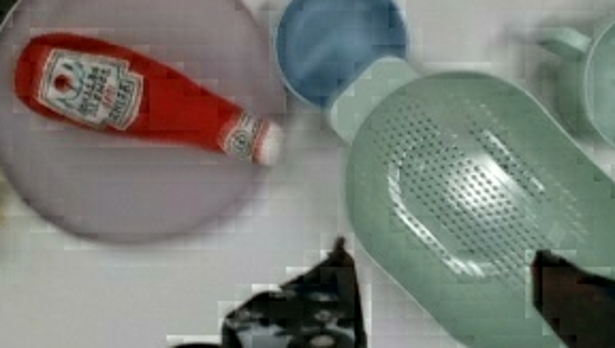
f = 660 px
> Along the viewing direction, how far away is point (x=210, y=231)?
roughly 57.8 centimetres
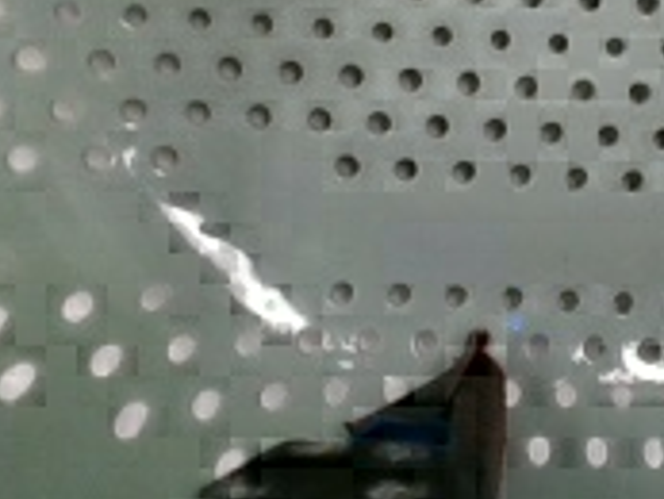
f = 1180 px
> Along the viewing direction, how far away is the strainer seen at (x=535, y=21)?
roughly 16.7 centimetres
